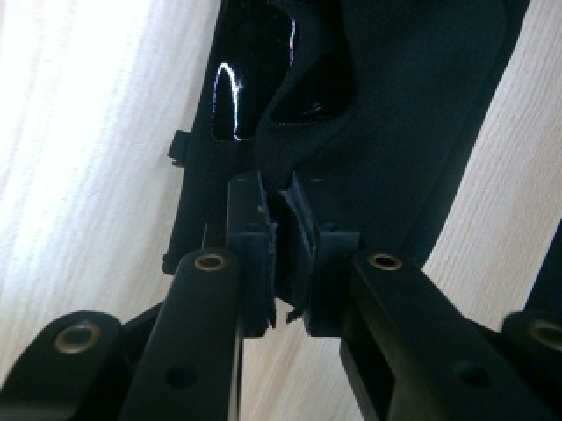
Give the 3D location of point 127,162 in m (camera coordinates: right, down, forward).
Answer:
(-0.062, -0.019, 0.148)

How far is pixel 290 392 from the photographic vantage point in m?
0.158

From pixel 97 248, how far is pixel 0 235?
0.127 ft

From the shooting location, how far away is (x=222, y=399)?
0.157 ft

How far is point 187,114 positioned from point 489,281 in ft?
0.469

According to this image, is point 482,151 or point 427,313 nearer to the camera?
point 427,313

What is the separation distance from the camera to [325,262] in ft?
0.274

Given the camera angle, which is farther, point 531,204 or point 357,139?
point 531,204

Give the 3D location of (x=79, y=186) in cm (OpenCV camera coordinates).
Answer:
(-8.1, -1.0, 14.6)

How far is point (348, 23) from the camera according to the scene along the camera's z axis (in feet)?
0.370

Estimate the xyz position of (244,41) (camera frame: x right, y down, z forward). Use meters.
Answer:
(-0.011, -0.051, 0.113)

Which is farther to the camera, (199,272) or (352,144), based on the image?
(352,144)

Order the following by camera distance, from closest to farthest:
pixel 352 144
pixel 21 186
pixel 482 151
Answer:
1. pixel 352 144
2. pixel 21 186
3. pixel 482 151

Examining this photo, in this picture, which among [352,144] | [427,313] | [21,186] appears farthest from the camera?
[21,186]

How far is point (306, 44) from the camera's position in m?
0.111

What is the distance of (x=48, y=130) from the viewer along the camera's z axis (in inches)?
5.68

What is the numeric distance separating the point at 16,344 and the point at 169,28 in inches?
5.57

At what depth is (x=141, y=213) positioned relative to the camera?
149 millimetres

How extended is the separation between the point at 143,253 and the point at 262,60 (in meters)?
0.087

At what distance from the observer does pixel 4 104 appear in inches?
5.60

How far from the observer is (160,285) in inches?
5.93

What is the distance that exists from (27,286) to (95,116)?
0.242ft

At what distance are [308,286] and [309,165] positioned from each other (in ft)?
0.130
